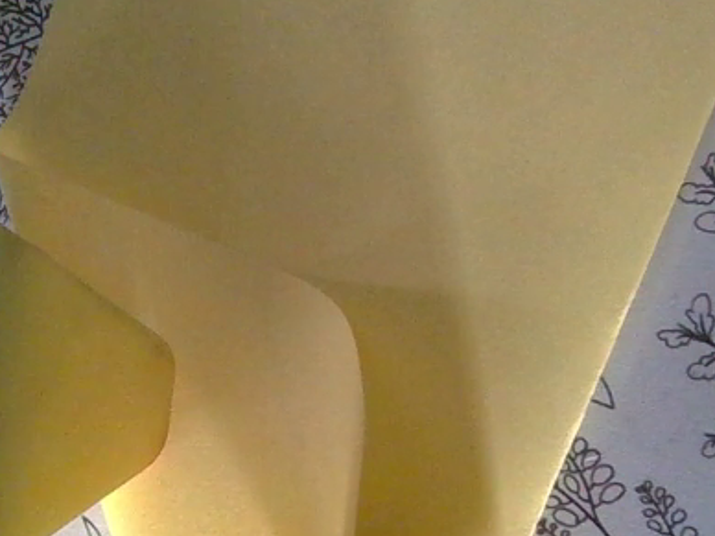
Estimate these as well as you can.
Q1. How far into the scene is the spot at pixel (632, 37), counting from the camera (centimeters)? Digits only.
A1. 8.7

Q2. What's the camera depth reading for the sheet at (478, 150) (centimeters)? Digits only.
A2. 9.1

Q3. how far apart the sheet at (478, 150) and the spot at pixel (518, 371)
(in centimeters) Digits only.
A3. 2.8

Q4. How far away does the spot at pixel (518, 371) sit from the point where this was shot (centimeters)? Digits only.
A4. 8.7

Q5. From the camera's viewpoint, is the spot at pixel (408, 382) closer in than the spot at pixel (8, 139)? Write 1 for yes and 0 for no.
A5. 1

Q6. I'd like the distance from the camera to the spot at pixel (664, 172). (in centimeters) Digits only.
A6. 8.5

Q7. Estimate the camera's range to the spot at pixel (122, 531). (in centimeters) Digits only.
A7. 10.4

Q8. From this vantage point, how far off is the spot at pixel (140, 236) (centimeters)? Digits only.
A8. 10.6

